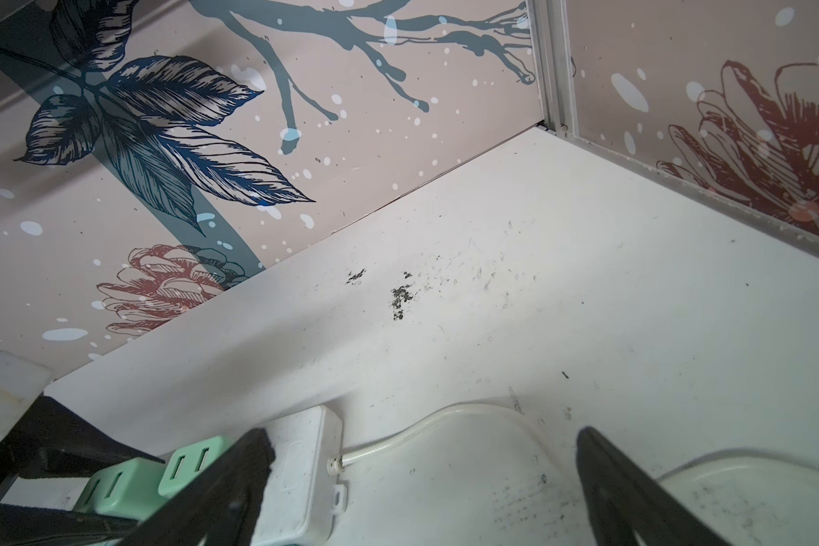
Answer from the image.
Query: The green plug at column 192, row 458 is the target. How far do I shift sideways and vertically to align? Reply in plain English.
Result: Adjust 14.2 cm to the left and 10.1 cm down.
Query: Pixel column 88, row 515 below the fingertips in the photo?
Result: Yes.
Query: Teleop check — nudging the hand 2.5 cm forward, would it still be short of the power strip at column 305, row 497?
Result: yes
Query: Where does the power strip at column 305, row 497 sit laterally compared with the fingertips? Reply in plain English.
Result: About 7.3 cm to the left.
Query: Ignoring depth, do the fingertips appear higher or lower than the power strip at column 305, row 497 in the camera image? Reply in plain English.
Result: The fingertips are higher in the camera image.
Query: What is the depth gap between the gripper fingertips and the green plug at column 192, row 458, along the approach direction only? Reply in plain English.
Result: Looks like 6.1 cm.
